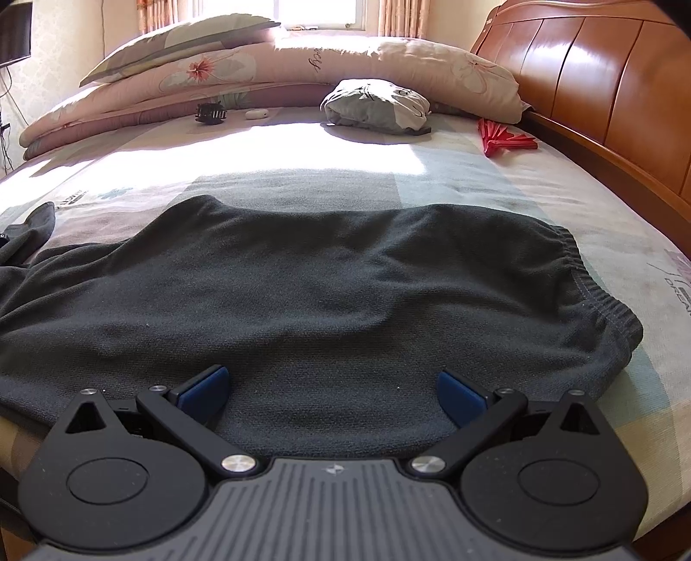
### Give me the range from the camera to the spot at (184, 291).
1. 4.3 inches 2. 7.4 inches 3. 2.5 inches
2

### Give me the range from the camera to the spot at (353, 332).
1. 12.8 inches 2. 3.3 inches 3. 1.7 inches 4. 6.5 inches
4

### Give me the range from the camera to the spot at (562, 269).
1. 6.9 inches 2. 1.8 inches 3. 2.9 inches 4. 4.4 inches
1

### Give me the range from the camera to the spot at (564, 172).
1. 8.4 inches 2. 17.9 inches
2

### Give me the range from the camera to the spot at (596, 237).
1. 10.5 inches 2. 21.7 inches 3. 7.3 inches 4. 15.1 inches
1

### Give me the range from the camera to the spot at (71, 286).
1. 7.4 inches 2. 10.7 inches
1

